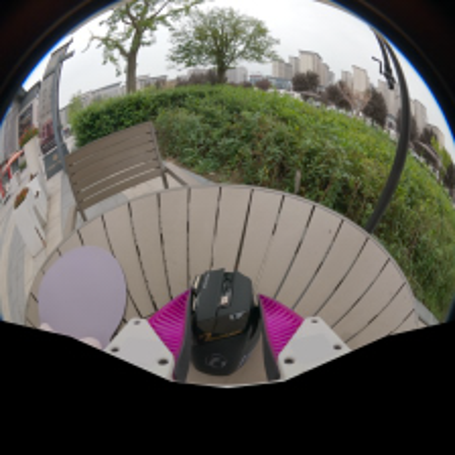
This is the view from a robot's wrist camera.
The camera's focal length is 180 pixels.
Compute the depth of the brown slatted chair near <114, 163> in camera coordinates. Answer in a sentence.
That's 0.668 meters.
